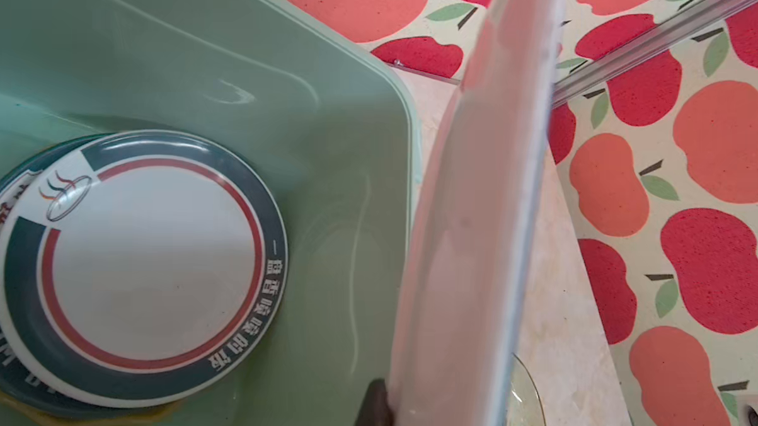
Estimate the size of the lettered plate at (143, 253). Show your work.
Physical size ≈ 17.9 cm
Opposite edges: (79, 147), (200, 389)
Apparent size = √((200 - 79)² + (389 - 147)²) = 271 px
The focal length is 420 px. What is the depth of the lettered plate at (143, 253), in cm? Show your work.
Distance = focal length × physical size / apparent size = 420 × 17.9 / 271 = 27.7 cm
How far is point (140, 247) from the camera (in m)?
0.31
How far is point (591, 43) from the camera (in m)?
0.75
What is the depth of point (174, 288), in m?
0.31
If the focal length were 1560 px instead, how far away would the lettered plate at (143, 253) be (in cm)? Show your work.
Distance = focal length × physical size / apparent size = 1560 × 17.9 / 271 = 103.0 cm
